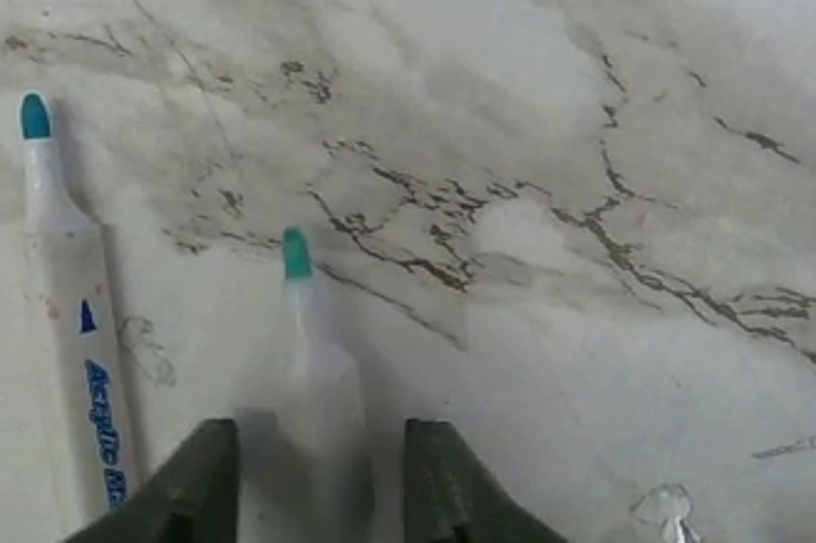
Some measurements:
If the small blue pen cap @ (35, 115) were shoved to the left across the picture, would it head toward the edge or the middle?
=> the edge
In a sideways sweep starting at the far right edge of the camera view, does the gripper line up with the small blue pen cap @ (35, 115) before or after its current spot?
=> after
